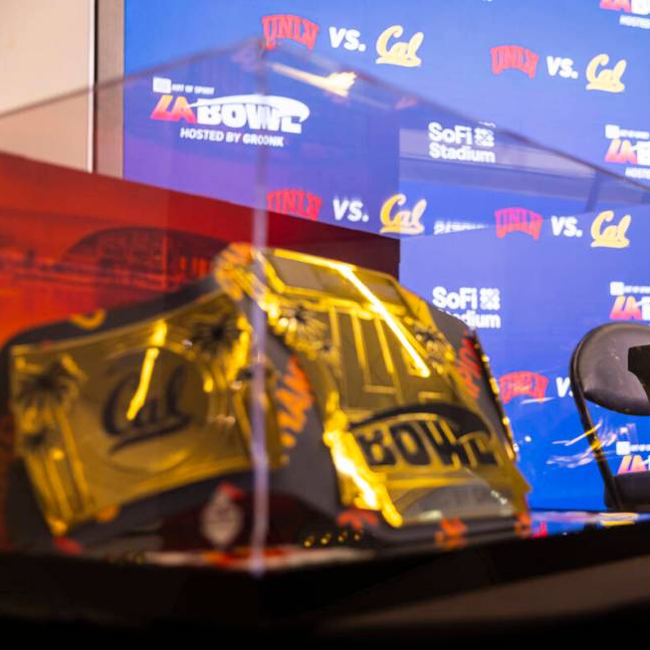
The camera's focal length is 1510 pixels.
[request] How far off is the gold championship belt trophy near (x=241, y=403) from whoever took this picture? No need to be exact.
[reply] 4 feet
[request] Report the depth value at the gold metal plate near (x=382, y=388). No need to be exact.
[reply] 5 feet
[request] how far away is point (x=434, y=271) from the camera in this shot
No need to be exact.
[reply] 5 feet
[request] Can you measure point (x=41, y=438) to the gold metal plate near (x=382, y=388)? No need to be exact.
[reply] 1 foot
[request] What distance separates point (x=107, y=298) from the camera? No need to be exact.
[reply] 4 feet
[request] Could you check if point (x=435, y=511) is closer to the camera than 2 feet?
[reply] no
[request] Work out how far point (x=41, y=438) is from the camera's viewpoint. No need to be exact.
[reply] 4 feet
